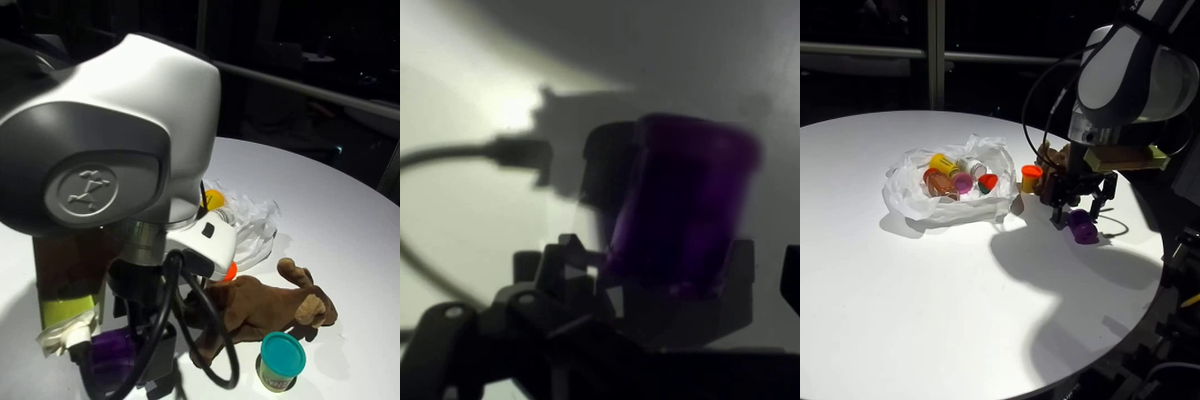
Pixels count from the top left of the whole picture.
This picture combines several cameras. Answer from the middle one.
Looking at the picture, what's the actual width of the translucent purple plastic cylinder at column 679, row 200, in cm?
Best guess: 4.0 centimeters.

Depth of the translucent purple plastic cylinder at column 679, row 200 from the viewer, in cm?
It's 13.5 centimeters away.

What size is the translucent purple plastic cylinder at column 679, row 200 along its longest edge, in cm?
Estimated 5.8 centimeters.

